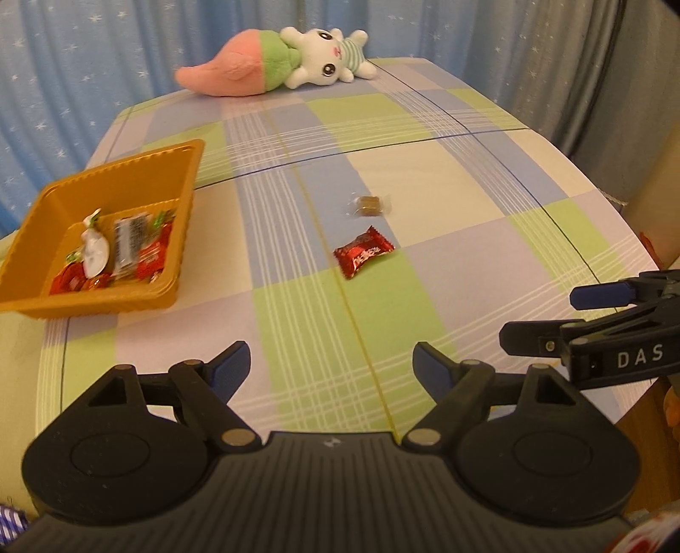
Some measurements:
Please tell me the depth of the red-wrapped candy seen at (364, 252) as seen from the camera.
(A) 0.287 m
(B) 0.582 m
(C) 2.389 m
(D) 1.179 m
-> A
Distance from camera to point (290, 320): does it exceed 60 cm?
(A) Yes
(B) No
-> B
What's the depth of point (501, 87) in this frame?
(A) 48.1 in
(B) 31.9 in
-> B
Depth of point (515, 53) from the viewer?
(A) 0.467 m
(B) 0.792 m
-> B
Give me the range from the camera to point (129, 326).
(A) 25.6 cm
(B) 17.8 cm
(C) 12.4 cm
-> A
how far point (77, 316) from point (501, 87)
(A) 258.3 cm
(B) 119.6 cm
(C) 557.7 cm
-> B
